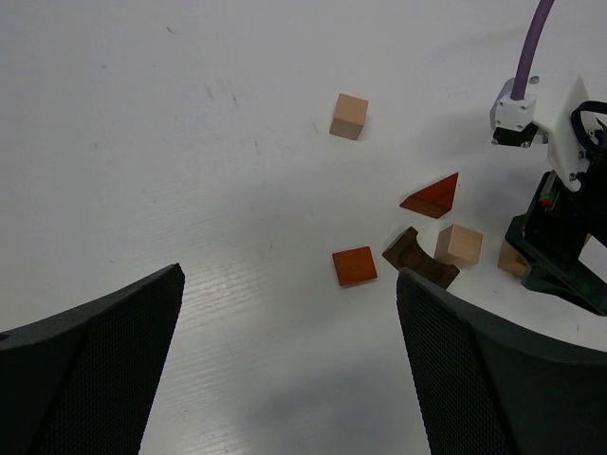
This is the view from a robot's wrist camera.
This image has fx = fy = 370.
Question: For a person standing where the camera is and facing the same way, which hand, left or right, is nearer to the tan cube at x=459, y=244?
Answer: right

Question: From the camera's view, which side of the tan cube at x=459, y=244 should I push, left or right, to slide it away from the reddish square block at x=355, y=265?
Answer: left

